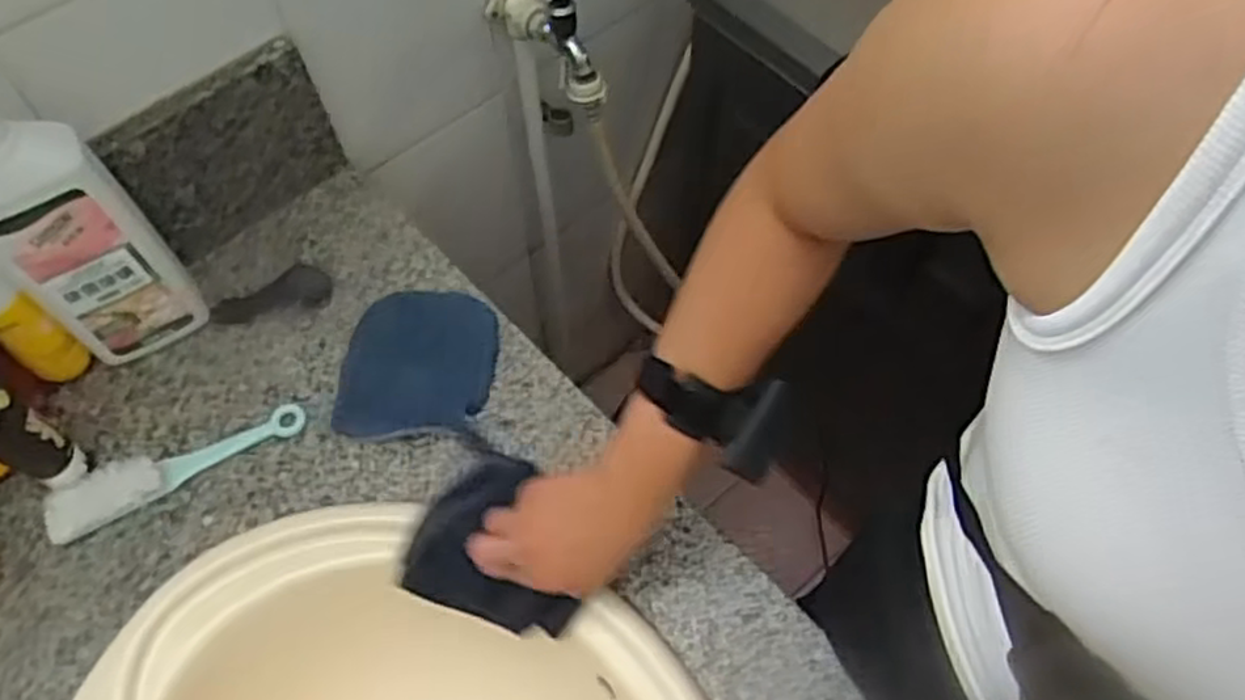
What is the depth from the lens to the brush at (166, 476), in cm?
72.7
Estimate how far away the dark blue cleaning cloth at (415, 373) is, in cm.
77.4
